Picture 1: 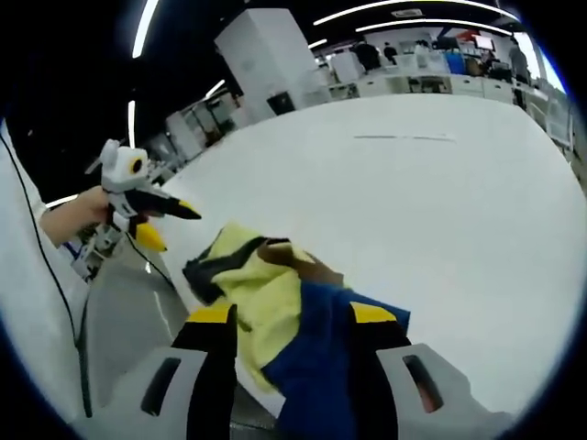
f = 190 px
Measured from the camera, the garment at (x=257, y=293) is 21 cm away.
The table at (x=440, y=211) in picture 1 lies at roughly 21 cm from the camera.
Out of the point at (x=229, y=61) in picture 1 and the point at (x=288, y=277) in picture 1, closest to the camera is the point at (x=288, y=277) in picture 1.
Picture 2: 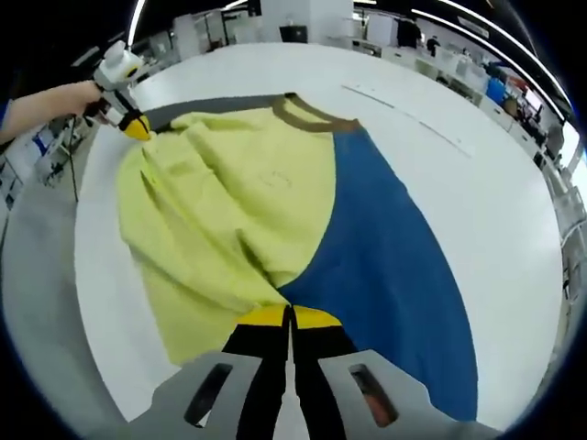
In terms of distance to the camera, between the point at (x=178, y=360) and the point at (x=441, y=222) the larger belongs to the point at (x=441, y=222).
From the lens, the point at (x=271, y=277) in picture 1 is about 23 cm away.
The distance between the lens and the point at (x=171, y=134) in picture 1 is 455 cm.
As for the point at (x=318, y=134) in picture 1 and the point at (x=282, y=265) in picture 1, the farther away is the point at (x=318, y=134) in picture 1.
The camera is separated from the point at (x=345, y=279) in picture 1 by 21 cm.
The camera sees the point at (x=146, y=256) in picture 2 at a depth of 13 cm.
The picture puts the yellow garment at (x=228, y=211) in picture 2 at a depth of 15 cm.
